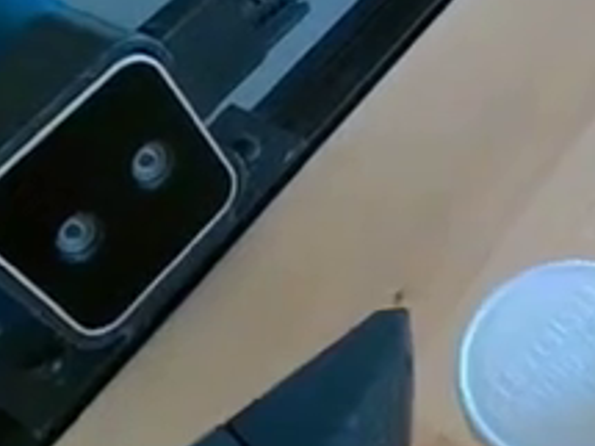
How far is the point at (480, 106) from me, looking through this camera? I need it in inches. Roughly 7.9 inches from the viewpoint.
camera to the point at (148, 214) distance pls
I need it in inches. About 7.0 inches.
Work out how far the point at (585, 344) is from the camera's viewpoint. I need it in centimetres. Maybe 9.9 centimetres.
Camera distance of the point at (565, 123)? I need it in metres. Around 0.190 metres.
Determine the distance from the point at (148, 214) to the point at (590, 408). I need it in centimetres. Just about 10.4 centimetres.
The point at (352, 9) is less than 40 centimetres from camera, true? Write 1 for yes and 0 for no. 1
